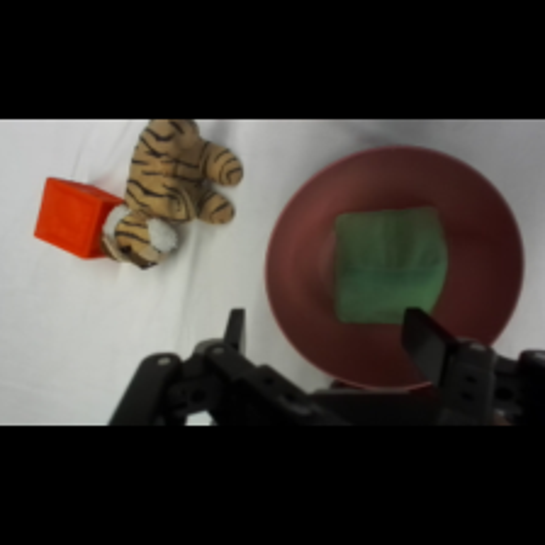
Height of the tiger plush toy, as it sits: 7.6 cm
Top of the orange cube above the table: 5.1 cm
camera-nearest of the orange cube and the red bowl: The red bowl
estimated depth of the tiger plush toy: 22.8 cm
